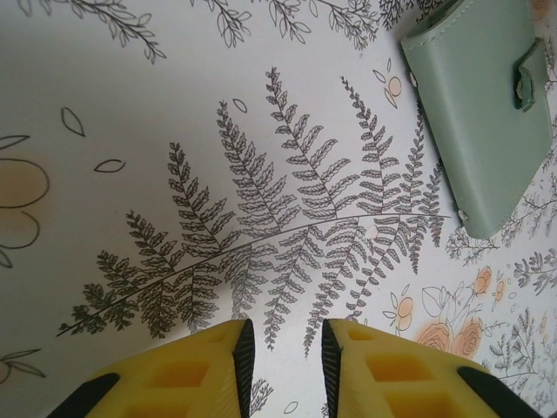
Specify the displacement of the fingertips to the wallet at 474,54, resolved along the gripper's left-right, up-down and forward-back axes.
A) 7 centimetres right, 7 centimetres down and 8 centimetres forward B) 7 centimetres left, 7 centimetres down and 8 centimetres forward C) 7 centimetres right, 7 centimetres up and 8 centimetres forward D) 7 centimetres left, 7 centimetres up and 8 centimetres forward
C)
